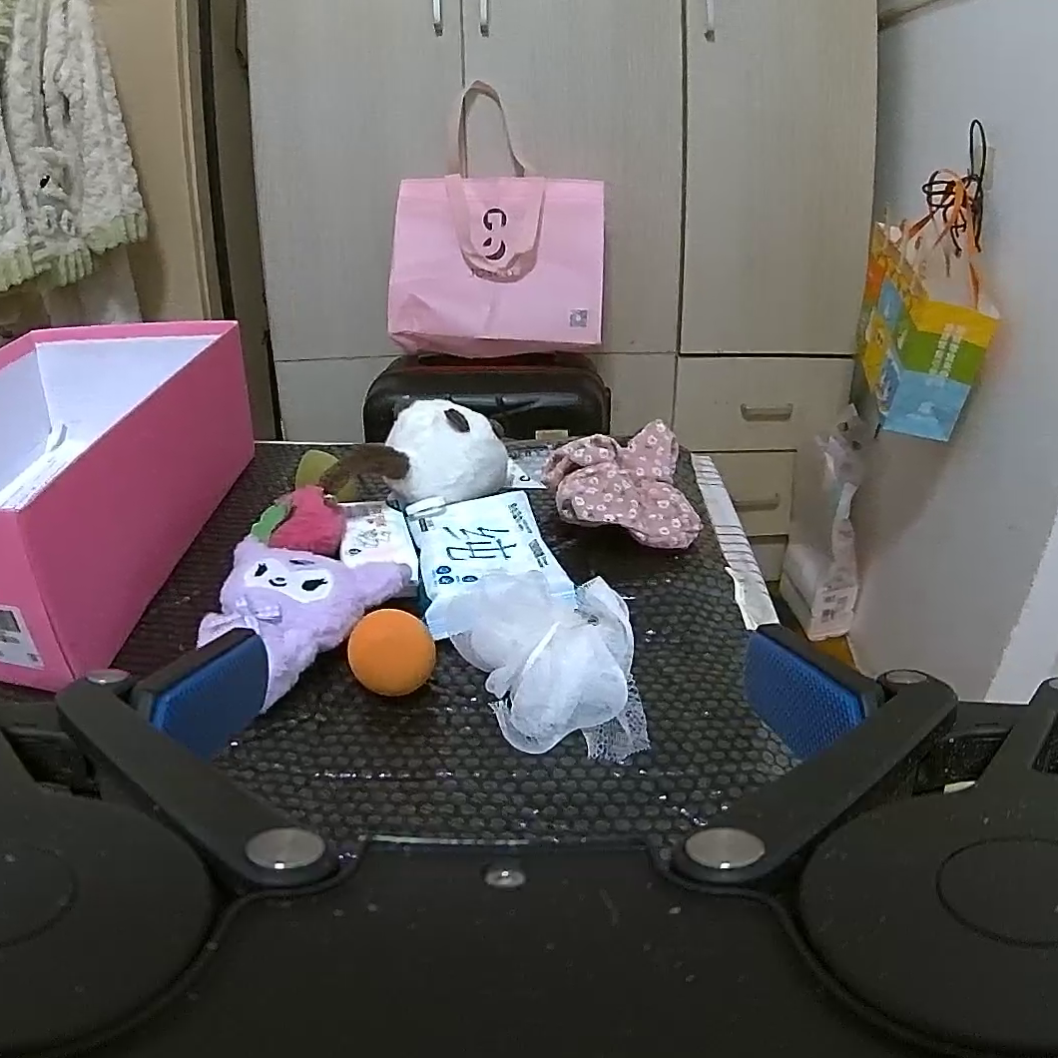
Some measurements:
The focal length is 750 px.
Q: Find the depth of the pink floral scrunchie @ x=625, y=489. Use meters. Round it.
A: ~0.43 meters
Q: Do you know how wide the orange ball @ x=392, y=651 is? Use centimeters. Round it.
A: ~4 centimeters
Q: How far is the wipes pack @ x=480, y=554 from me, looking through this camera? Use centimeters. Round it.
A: ~40 centimeters
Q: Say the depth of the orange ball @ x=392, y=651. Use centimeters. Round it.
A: ~32 centimeters
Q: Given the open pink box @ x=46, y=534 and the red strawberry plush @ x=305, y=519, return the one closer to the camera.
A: the open pink box
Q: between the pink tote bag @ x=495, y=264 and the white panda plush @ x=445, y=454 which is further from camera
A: the pink tote bag
